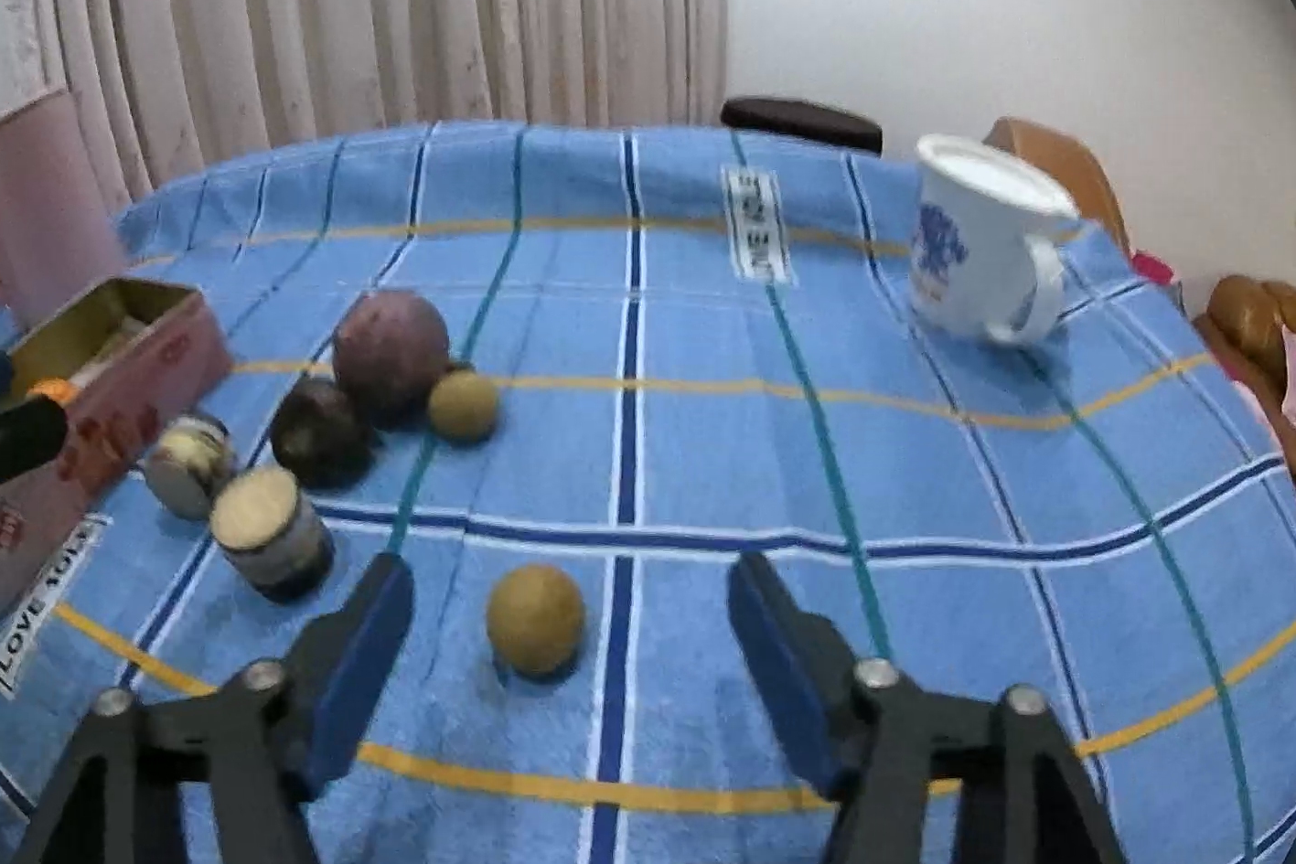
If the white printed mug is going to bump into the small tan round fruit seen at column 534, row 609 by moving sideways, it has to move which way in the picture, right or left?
left

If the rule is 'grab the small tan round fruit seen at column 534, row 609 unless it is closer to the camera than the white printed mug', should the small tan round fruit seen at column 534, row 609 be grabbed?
no

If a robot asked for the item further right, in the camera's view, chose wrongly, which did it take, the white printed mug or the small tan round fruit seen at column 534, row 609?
the small tan round fruit

